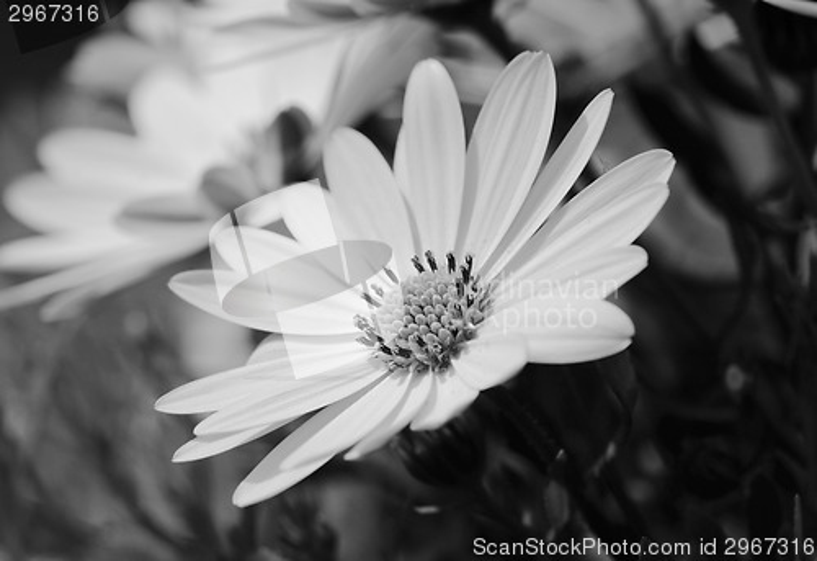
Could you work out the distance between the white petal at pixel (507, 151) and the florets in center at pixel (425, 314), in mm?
29

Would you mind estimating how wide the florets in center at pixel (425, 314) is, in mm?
14

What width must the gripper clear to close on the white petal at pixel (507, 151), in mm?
7

